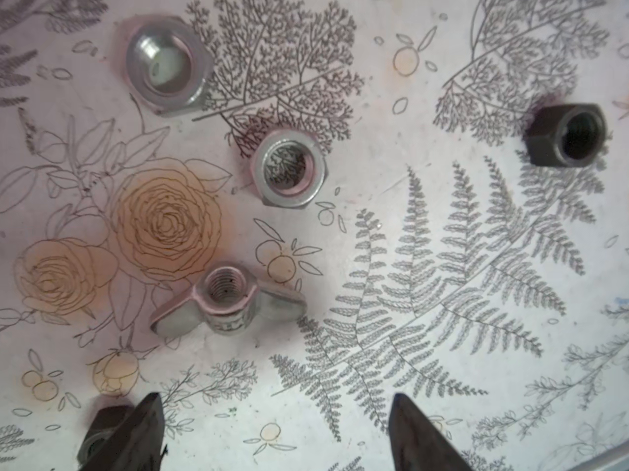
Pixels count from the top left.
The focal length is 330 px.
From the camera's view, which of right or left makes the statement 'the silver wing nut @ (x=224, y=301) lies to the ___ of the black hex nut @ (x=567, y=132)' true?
left

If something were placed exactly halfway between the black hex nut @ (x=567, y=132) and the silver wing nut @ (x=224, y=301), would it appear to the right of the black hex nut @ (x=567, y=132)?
no

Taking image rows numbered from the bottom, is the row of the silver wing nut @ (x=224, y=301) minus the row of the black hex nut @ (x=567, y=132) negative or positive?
negative

